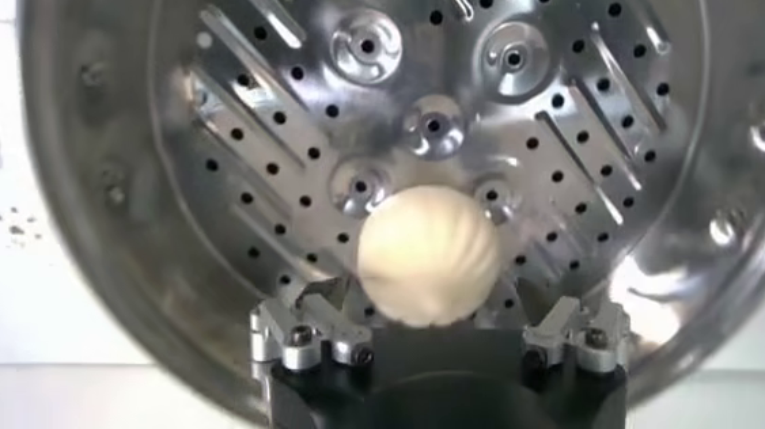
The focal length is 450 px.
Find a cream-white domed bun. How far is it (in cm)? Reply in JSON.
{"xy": [430, 261], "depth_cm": 21.3}
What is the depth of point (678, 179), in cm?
24.3
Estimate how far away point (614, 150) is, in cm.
24.0
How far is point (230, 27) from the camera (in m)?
0.209
